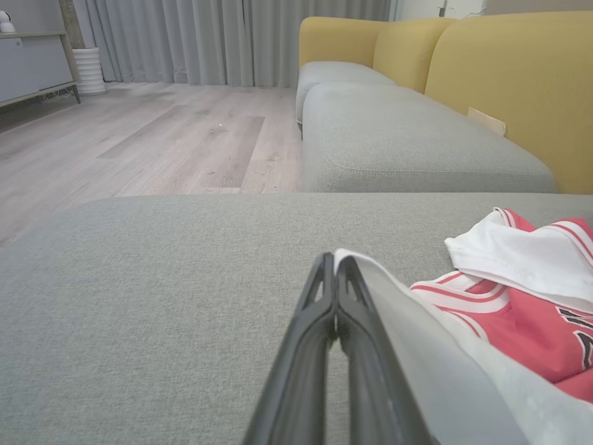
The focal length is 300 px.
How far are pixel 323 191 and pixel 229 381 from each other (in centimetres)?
50.8

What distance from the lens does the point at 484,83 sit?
0.988 meters

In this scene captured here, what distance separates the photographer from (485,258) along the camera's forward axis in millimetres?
241

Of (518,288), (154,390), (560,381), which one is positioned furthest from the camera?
(518,288)

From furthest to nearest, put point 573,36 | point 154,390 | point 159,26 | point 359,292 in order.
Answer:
point 159,26 → point 573,36 → point 154,390 → point 359,292

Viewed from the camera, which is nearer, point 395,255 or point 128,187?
point 395,255

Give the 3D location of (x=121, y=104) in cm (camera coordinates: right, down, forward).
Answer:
(-140.1, -95.2, 261.0)

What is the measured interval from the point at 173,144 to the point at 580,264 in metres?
1.833

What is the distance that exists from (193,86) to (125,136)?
1866 millimetres

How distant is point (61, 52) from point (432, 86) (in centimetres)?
260.4

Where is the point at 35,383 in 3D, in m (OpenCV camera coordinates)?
(-0.164, 0.102, 0.197)

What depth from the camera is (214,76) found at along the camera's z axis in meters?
3.491

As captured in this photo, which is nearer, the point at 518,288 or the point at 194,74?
the point at 518,288

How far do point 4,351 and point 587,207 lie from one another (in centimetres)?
66.4

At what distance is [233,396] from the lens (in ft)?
0.595

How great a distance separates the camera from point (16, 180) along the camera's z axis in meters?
1.355

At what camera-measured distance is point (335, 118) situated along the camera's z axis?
0.886m

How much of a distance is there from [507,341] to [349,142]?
1.906 ft

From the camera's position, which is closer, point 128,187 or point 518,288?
point 518,288

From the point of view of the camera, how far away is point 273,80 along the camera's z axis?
138.12 inches

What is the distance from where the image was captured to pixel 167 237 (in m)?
0.333

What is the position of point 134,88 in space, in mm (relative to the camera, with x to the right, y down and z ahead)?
(-1601, -1335, 3216)

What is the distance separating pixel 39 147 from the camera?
170.5 centimetres
